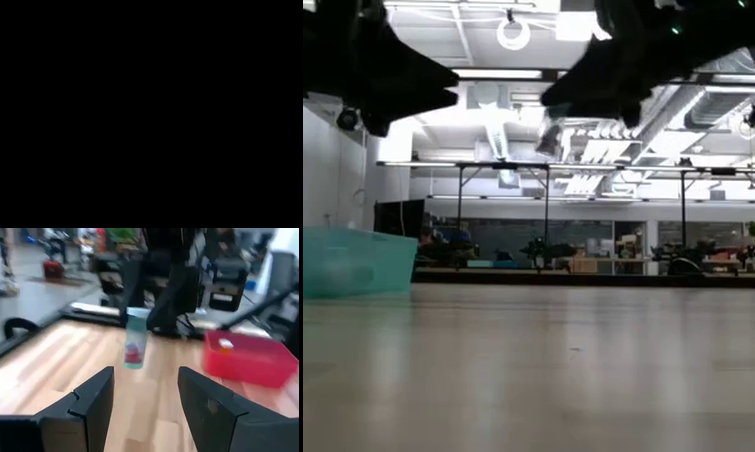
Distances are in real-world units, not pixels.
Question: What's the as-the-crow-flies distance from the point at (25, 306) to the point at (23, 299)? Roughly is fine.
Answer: Approximately 415 mm

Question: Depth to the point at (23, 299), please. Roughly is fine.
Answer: Approximately 3387 mm

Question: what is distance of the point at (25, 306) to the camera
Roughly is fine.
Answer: Approximately 3084 mm

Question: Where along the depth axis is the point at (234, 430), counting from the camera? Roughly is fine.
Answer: Approximately 63 mm

